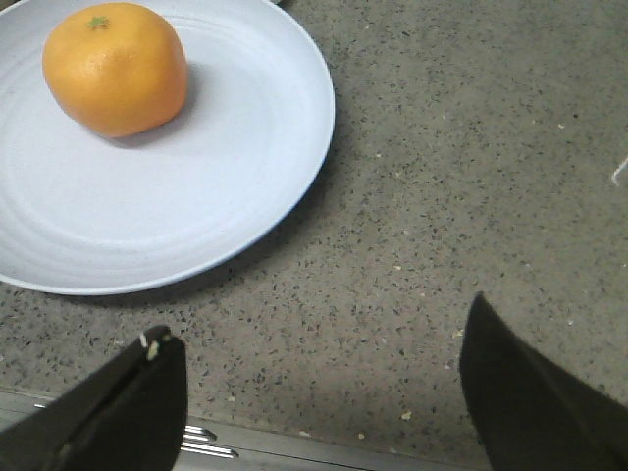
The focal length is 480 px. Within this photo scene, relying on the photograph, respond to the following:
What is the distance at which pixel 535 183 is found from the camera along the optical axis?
283 mm

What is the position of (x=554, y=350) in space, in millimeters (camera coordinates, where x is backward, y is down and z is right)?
(-234, 61, 117)

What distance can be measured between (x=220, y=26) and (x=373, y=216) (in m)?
0.168

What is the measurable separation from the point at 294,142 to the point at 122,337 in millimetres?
137

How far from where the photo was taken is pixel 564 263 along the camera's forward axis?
25.8 centimetres

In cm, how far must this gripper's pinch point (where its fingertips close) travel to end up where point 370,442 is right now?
11.6

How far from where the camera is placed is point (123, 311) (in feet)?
0.781

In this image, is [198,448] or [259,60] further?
[259,60]

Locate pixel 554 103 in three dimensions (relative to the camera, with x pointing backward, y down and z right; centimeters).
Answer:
(-31.5, -7.8, 15.8)

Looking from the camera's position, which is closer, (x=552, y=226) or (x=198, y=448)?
(x=198, y=448)

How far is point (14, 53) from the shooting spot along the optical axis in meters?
0.303

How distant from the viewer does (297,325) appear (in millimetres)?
236

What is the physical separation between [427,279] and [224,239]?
106 millimetres

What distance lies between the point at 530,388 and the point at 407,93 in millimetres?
260

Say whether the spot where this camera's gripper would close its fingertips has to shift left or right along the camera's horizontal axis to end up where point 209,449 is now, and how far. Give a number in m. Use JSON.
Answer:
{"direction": "left", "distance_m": 0.046}

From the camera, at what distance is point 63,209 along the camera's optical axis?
265 mm

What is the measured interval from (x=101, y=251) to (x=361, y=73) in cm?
19.7

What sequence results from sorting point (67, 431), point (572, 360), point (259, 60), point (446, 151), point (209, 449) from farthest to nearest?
point (259, 60), point (446, 151), point (572, 360), point (209, 449), point (67, 431)

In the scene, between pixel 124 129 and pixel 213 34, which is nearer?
pixel 124 129

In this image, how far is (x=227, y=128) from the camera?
0.972 ft

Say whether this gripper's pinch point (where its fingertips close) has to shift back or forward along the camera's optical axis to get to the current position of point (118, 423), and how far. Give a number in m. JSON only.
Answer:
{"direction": "back", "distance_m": 0.034}

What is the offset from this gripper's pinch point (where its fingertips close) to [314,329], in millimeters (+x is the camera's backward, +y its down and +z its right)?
(-119, 19, -1)

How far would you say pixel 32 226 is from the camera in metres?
0.260

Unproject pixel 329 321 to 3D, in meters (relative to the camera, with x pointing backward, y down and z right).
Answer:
(-0.237, 0.048, 0.009)

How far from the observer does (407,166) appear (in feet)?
0.940

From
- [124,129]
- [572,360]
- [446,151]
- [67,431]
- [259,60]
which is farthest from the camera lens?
[259,60]

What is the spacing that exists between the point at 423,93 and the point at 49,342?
257mm
